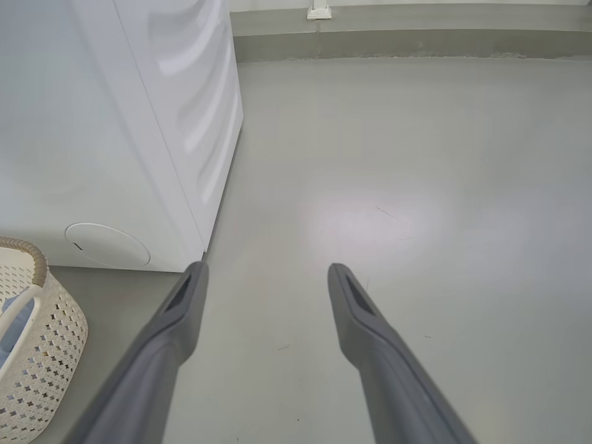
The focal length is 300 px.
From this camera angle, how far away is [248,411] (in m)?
0.32

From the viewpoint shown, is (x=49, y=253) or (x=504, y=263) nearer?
(x=49, y=253)

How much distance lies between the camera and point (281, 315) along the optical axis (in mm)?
388

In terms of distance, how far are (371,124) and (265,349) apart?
0.50m

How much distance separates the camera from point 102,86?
0.20 metres

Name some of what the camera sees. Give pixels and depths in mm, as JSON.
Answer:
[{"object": "round filter cover", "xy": [107, 245], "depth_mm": 352}, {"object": "washing machine", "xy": [49, 123], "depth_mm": 216}]

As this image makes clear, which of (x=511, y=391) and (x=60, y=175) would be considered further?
(x=511, y=391)

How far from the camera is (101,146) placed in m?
0.23

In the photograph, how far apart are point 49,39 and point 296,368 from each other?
0.37 meters

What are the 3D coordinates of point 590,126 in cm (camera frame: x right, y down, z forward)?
(58.5, -19.1, 64.0)

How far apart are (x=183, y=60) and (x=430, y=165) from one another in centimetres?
44.8

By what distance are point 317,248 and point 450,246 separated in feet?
0.62

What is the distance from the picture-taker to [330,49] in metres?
0.84

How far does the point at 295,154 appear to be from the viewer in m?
0.60

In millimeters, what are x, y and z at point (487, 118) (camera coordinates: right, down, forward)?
(395, -216, 665)

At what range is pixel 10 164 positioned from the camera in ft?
0.82

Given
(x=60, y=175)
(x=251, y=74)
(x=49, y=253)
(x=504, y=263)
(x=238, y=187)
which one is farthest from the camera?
(x=251, y=74)

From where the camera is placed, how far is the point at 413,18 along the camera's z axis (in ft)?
2.84
